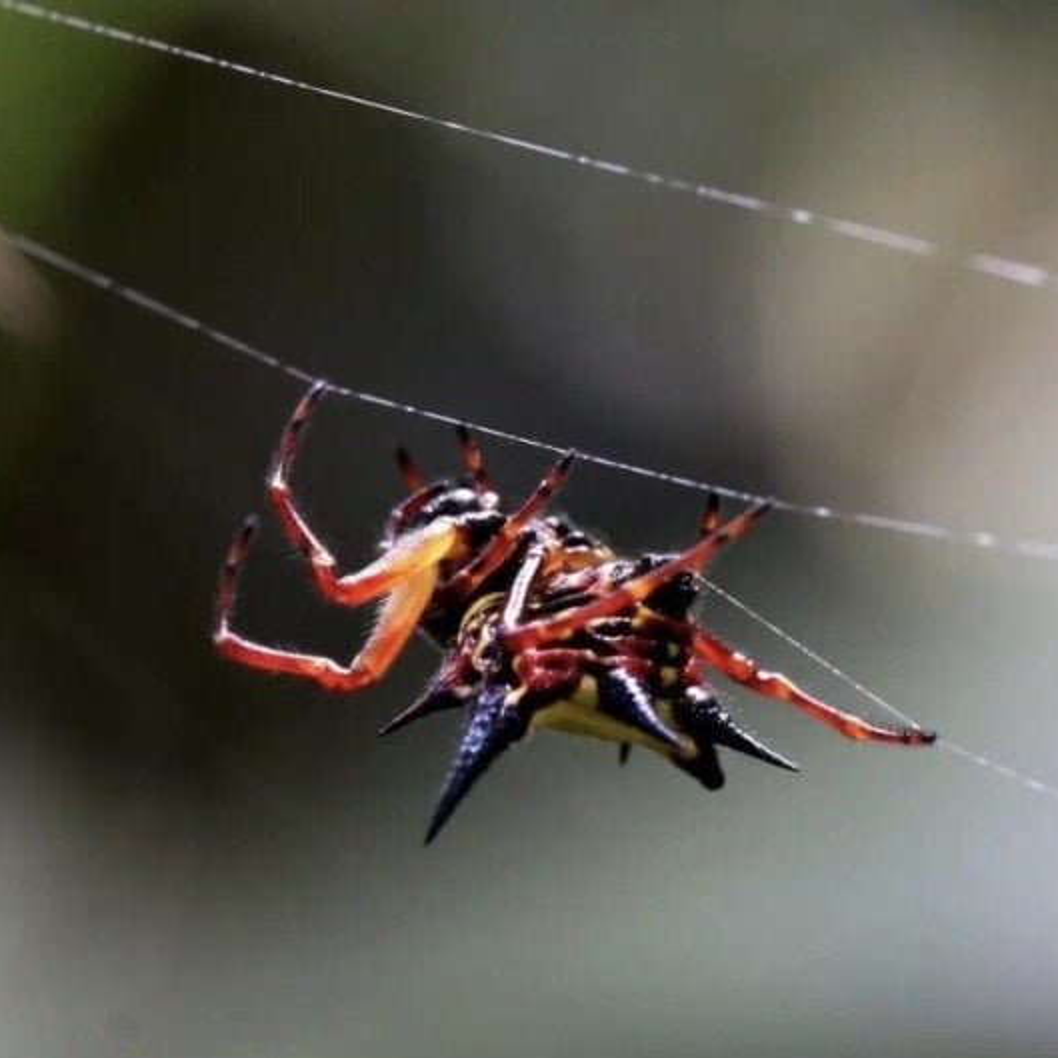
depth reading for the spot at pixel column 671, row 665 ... 0.053 m
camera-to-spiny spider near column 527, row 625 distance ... 0.053 m
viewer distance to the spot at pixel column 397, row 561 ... 0.055 m
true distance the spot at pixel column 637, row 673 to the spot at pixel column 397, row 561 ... 0.006 m
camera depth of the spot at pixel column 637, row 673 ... 0.053 m
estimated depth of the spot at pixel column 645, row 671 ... 0.053 m
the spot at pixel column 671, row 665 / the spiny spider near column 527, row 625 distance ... 0.003 m
